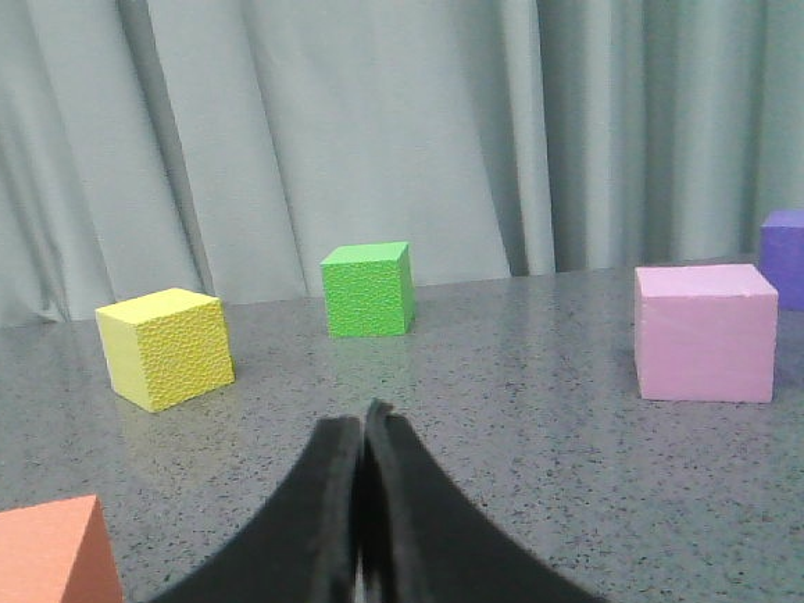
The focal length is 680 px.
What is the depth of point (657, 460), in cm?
31.4
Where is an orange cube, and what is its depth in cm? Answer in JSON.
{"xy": [15, 584], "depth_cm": 17.9}
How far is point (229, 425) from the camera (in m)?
0.398
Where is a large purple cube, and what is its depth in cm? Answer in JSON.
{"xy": [781, 264], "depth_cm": 47.6}
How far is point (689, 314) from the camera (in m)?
0.353
